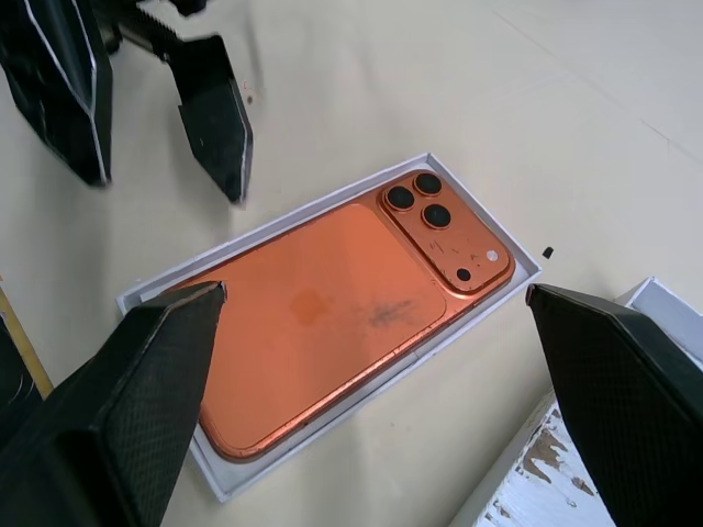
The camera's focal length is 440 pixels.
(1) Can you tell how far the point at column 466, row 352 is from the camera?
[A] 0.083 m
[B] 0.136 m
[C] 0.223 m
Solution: C
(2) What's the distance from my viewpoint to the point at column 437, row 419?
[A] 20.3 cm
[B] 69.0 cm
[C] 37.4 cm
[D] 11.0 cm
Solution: A
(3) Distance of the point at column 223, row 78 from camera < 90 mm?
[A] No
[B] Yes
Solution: A
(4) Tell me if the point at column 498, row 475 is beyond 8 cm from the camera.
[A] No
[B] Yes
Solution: B
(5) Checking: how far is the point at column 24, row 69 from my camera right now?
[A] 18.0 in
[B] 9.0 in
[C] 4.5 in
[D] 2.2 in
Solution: C
